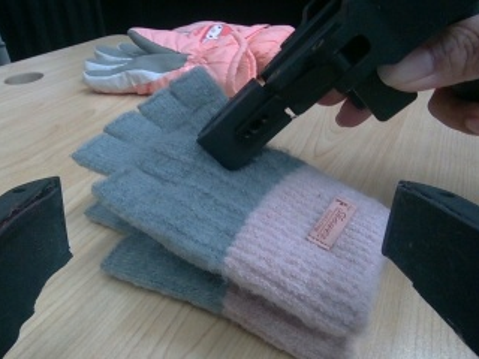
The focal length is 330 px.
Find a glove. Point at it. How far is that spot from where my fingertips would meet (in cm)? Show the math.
Where the fingertips would meet: at (222, 201), depth: about 11.4 cm
Glove: at (232, 220), depth: about 14.1 cm
Forward = object depth - fingertip depth = 14.1 - 11.4 = 2.7 cm
Right of the fingertips: about 0.7 cm
Down from the fingertips: about 1.0 cm
Straight-line distance = sqrt(forward^2 + right^2 + down^2) = sqrt(2.7^2 + 0.7^2 + 1.0^2) = 3.0 cm
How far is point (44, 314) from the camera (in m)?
0.149
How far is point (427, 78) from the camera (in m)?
0.122
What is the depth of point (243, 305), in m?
0.139
